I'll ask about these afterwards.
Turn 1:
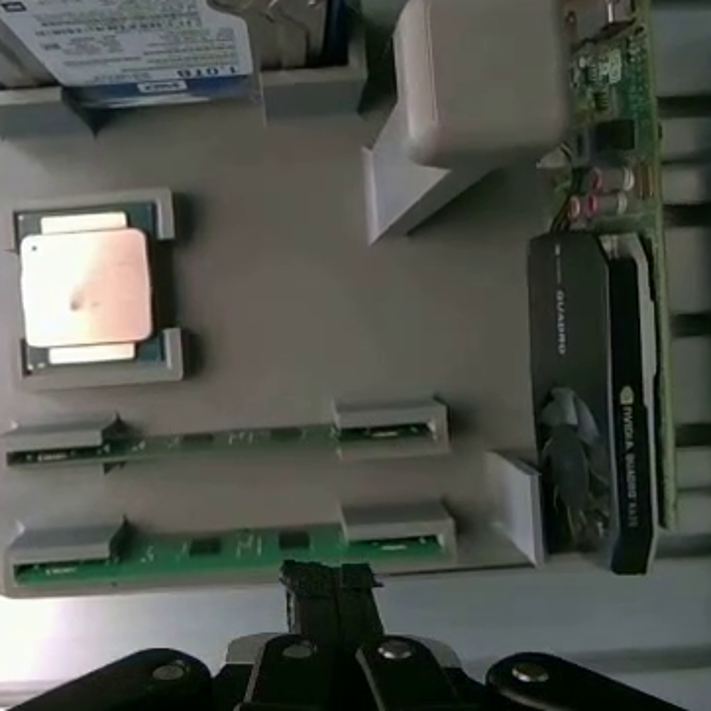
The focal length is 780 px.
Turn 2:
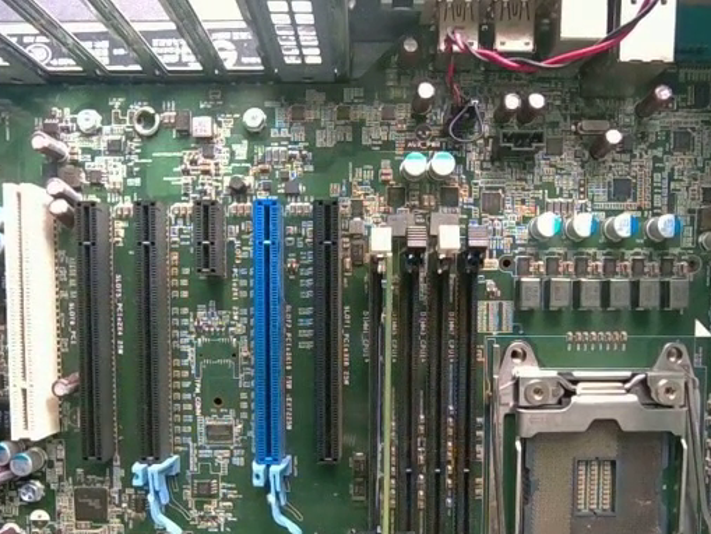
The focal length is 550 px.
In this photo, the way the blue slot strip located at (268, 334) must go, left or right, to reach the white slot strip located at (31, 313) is left.
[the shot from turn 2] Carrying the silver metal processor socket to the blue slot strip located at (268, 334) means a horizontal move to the left in the frame.
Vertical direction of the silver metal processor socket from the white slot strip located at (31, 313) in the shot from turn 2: down
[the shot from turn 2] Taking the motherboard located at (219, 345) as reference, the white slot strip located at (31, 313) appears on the left side in the photo.
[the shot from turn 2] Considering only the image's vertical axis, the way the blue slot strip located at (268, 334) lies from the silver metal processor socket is up.
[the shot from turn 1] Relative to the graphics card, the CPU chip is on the left in the image.
